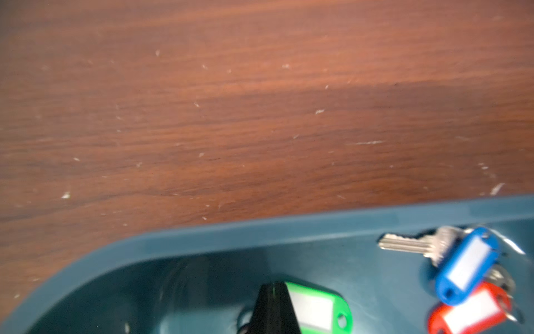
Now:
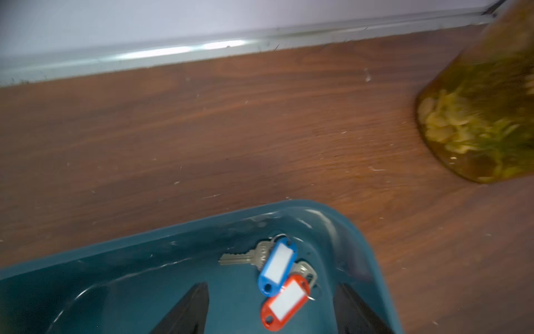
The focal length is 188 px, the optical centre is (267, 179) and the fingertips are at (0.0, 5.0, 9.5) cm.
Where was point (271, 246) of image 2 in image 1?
[459, 237]
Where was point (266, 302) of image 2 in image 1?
[440, 309]
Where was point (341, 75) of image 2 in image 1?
out of view
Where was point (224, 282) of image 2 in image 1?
[383, 272]
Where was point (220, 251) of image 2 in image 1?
[382, 230]
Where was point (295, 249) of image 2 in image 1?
[494, 247]
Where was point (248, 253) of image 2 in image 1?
[422, 239]
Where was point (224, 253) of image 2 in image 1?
[387, 234]
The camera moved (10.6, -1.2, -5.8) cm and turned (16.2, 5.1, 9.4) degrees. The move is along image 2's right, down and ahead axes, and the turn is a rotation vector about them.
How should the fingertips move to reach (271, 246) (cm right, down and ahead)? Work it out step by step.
Same point in image 1: (459, 237)
Lens distortion: small
With the camera's turn undone = (459, 237) rotated by (-16.2, -5.1, -9.4) degrees = (456, 260)
Disparity in x = 456 - 271 = 185 px
Pixels from centre = 456 - 267 = 189 px
Depth = (focal length · move right - pixels from centre · move ahead) / disparity = (188 · 10.6 - 189 · (-5.8)) / 185 = (1992.8 - (-1096.2)) / 185 = 3089 / 185 = 16.7 cm
Right of the camera ≈ 0.4 cm
Down from the camera ≈ 5.5 cm
Offset = (right, down, depth) - fingertips = (0.4, 5.5, 16.7) - (0.0, 5.0, 9.5) = (0.4, 0.5, 7.2) cm
Between the fingers? no
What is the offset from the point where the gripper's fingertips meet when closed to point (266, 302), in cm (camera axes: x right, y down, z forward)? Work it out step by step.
Same point in image 1: (440, 309)
Lens distortion: small
With the camera's turn undone = (440, 309) rotated by (-16.2, -5.1, -9.4) degrees = (474, 352)
Disparity in x = 474 - 266 = 208 px
Pixels from centre = 474 - 267 = 207 px
Depth = (focal length · move right - pixels from centre · move ahead) / disparity = (188 · 10.6 - 207 · (-5.8)) / 208 = (1992.8 - (-1200.6)) / 208 = 3193.4 / 208 = 15.4 cm
Right of the camera ≈ -0.1 cm
Down from the camera ≈ 9.4 cm
Offset = (right, down, depth) - fingertips = (-0.1, 9.4, 15.4) - (0.0, 5.0, 9.5) = (-0.1, 4.4, 5.9) cm
Between the fingers? no
